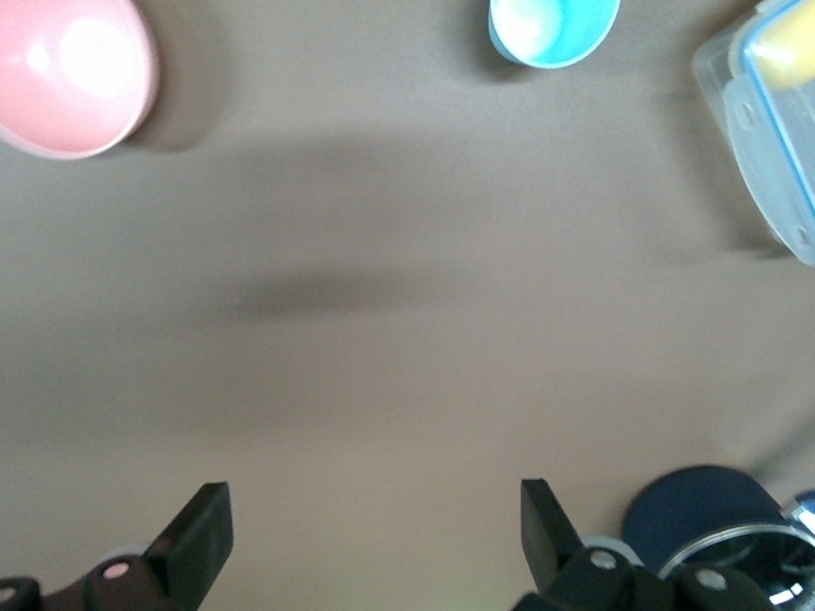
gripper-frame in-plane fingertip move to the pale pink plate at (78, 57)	24.1 cm to the left, then 22.5 cm up
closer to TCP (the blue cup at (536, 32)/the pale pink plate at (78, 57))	blue cup
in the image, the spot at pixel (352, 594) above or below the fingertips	below
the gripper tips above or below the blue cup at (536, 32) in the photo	below
